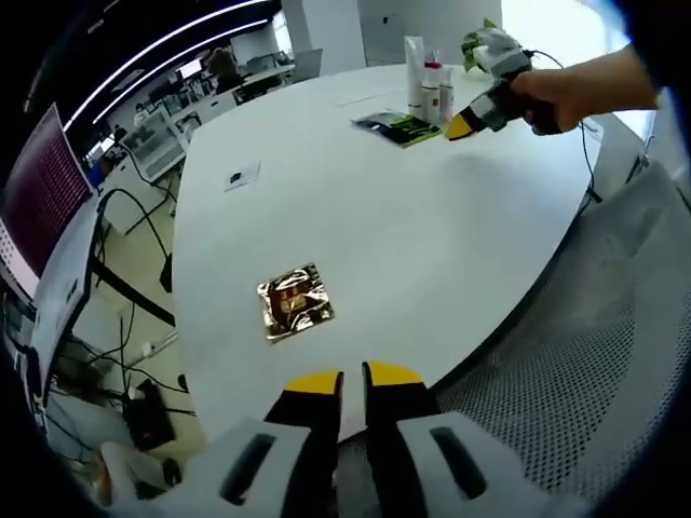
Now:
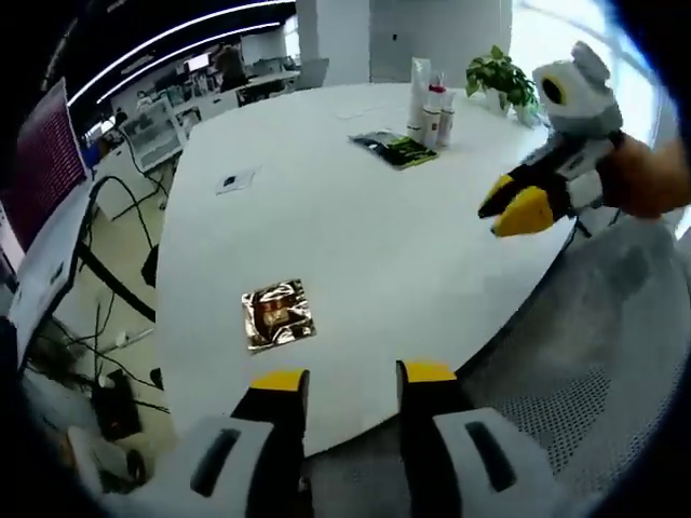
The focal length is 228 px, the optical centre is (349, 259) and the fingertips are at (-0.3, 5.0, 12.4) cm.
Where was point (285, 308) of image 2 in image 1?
[301, 294]
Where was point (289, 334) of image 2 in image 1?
[308, 319]
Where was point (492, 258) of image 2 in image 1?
[505, 228]
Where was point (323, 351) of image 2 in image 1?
[343, 334]
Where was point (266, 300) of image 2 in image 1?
[282, 288]
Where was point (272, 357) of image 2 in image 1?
[292, 345]
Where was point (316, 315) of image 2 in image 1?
[333, 298]
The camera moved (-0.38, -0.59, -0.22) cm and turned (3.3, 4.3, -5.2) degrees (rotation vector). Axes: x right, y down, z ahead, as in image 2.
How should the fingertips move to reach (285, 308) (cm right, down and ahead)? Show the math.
Same point in image 1: (301, 294)
Lens distortion: small
Corrected for the turn = (301, 294) rotated by (-3.3, -4.3, 5.2) degrees = (279, 303)
Parallax in x = 279 - 285 = -6 px, too small to triangulate
Depth by eye ≈ 20.7 cm
Right of the camera ≈ -6.1 cm
Down from the camera ≈ 4.6 cm
From the fingertips = (right, down, depth) - fingertips = (-6.1, 4.6, 20.7) - (-0.3, 5.0, 12.4) = (-5.8, -0.4, 8.3) cm
Between the fingers? no
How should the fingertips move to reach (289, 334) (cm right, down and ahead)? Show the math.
Same point in image 1: (308, 319)
Lens distortion: small
Corrected for the turn = (308, 319) rotated by (-3.3, -4.3, 5.2) degrees = (283, 330)
Parallax in x = 283 - 289 = -6 px, too small to triangulate
Depth by eye ≈ 19.2 cm
Right of the camera ≈ -5.4 cm
Down from the camera ≈ 6.7 cm
From the fingertips = (right, down, depth) - fingertips = (-5.4, 6.7, 19.2) - (-0.3, 5.0, 12.4) = (-5.1, 1.7, 6.8) cm
Between the fingers? no
